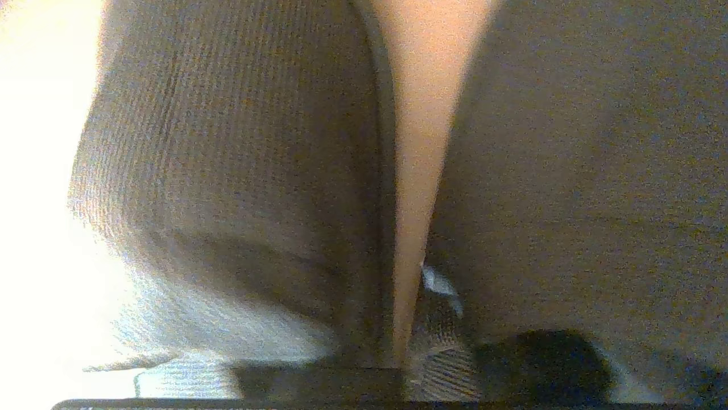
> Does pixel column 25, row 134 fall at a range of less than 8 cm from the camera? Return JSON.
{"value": false}
